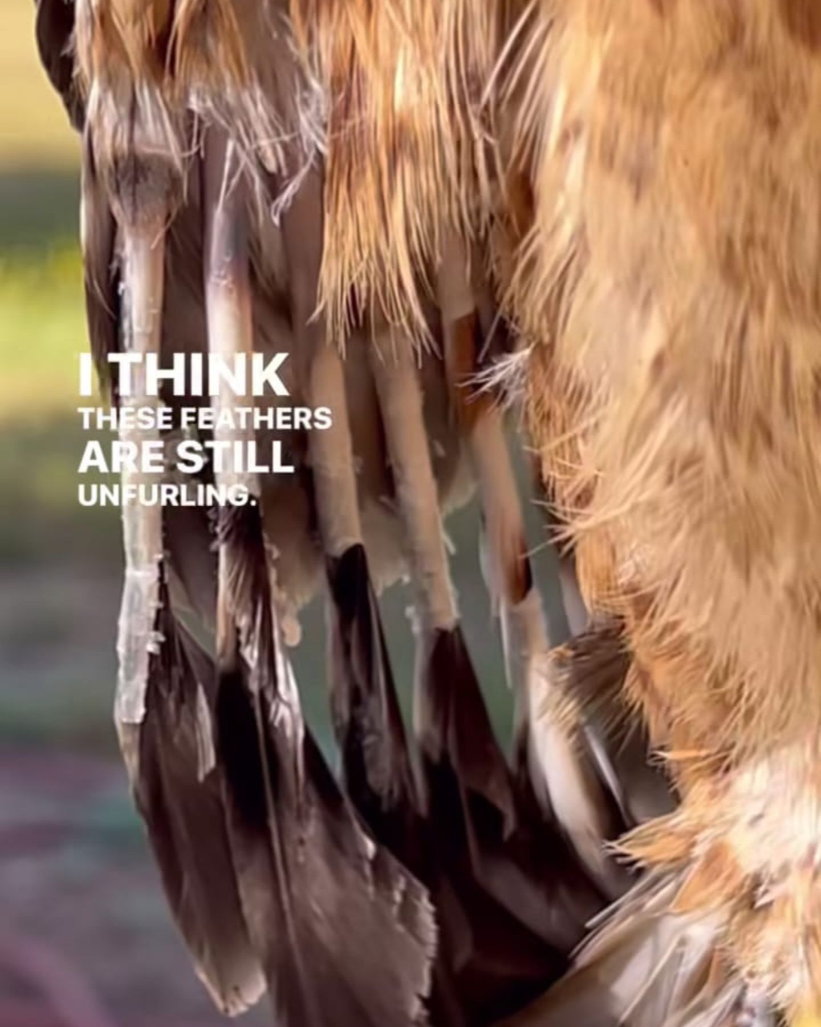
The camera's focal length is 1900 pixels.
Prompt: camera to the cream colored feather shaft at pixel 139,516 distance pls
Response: It's 18.9 cm away.

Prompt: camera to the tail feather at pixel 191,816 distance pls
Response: It's 19.4 cm away.

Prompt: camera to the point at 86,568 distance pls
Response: It's 19.1 cm away.

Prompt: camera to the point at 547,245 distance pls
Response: It's 16.6 cm away.

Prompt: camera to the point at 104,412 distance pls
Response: It's 18.9 cm away.

